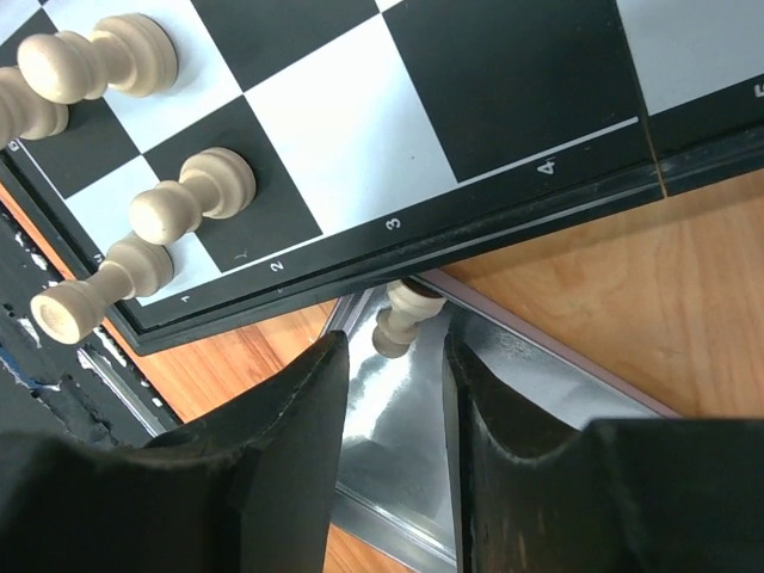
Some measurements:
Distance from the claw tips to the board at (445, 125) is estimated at 0.070 metres.
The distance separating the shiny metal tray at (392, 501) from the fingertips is 0.084 metres.
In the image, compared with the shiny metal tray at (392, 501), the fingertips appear higher.
